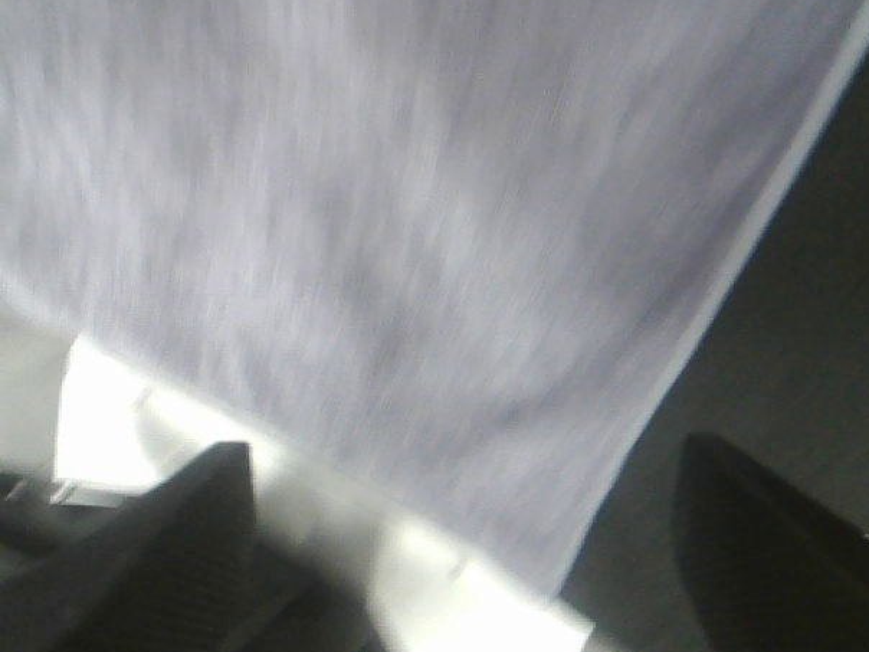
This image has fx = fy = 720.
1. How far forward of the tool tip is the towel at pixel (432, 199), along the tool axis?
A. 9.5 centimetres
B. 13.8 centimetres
B
